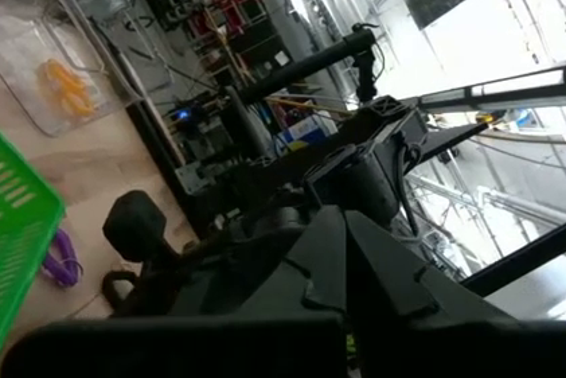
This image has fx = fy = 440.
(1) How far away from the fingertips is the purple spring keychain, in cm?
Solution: 35.8 cm.
